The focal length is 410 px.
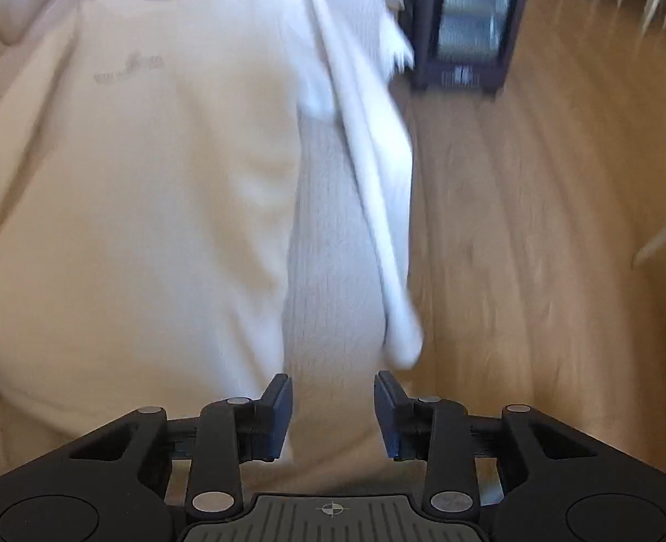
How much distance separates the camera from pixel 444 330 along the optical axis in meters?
0.611

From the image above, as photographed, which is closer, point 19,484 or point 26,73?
point 19,484

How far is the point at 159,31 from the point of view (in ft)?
0.927

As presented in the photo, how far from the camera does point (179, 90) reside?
10.20 inches

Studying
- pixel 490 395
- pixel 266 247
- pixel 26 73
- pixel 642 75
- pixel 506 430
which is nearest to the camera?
pixel 506 430

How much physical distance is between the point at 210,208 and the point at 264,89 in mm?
93

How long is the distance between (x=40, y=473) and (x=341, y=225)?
0.227 meters

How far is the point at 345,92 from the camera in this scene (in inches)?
9.72

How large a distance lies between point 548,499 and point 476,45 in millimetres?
953

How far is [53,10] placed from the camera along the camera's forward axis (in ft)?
1.648

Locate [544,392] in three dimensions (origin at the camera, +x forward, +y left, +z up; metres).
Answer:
(0.546, -0.326, -0.184)

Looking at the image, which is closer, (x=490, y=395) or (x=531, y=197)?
(x=490, y=395)

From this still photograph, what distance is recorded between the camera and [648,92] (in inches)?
39.79

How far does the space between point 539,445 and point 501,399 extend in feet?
1.818

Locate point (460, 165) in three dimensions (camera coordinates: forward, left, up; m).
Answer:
(0.788, -0.260, 0.218)

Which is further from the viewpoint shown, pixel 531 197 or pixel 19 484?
pixel 531 197

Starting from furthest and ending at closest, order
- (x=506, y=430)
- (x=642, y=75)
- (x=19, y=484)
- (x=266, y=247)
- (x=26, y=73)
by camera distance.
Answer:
(x=642, y=75) > (x=26, y=73) > (x=266, y=247) > (x=506, y=430) > (x=19, y=484)

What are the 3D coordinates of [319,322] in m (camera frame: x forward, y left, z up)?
(0.229, 0.008, -0.029)

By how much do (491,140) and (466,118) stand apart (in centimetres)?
8.7

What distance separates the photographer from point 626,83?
1020mm

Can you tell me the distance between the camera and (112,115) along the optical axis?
0.846 ft

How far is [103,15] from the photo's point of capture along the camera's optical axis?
0.956 feet

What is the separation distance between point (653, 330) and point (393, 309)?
0.640 m
